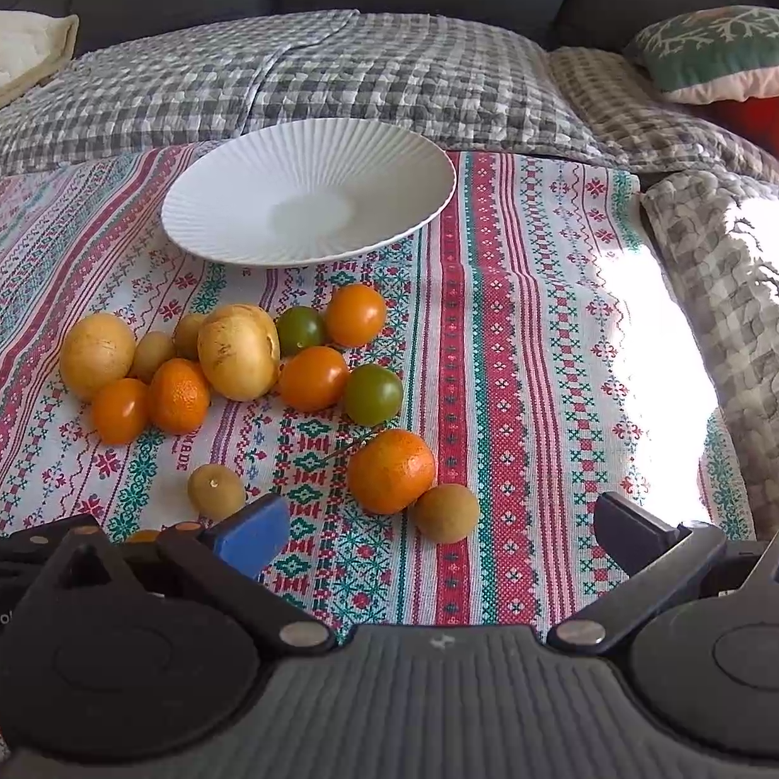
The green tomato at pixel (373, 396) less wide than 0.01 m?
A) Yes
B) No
B
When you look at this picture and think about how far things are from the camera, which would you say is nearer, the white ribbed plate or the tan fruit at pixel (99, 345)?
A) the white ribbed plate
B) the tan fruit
B
